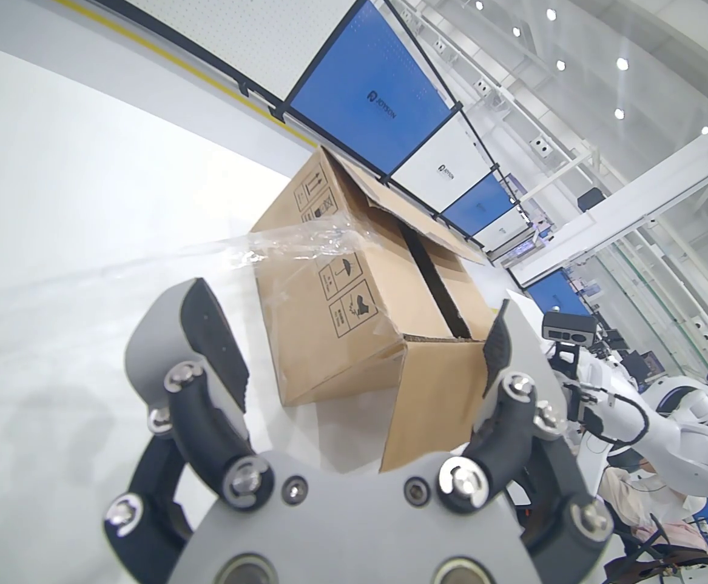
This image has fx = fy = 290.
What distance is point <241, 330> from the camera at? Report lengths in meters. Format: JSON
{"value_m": 0.31}
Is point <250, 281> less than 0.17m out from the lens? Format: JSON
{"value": false}
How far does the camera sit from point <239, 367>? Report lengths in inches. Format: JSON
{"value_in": 5}
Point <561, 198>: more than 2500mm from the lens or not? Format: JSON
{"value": true}
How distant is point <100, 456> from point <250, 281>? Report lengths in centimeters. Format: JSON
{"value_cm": 22}
